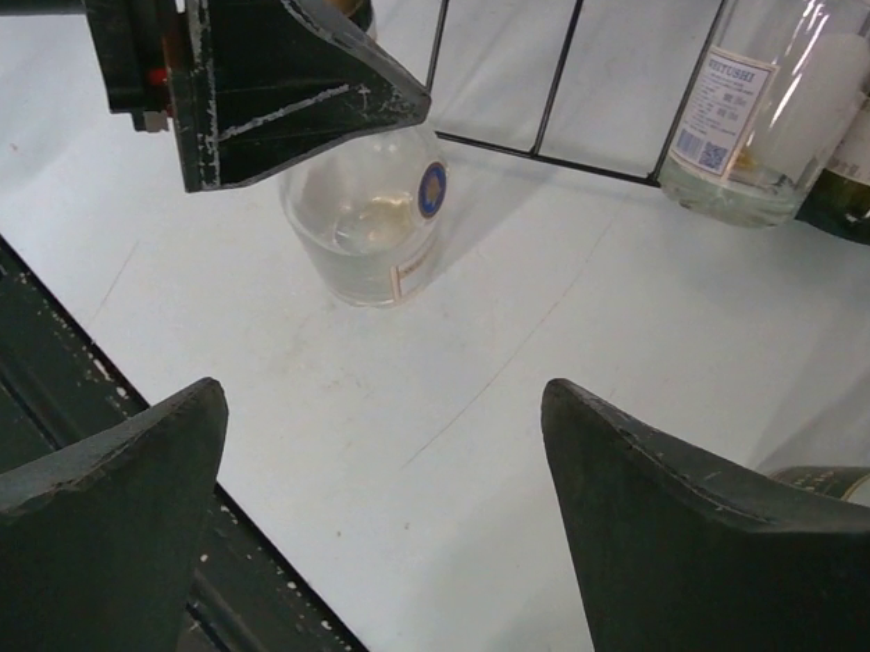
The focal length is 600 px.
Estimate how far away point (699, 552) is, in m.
0.07
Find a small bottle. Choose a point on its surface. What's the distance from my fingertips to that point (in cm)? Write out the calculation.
Where the fingertips would meet: at (380, 391), depth ~ 14.9 cm
Small bottle: at (805, 39), depth ~ 32.9 cm
Forward = object depth - fingertip depth = 32.9 - 14.9 = 18.0 cm
Right of the fingertips ~ 23.6 cm
Down from the fingertips ~ -17.4 cm
Straight-line distance = sqrt(forward**2 + right**2 + down**2) = sqrt(18.0**2 + 23.6**2 + (-17.4)**2) = 34.4 cm
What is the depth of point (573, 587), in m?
0.38
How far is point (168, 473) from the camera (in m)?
0.11
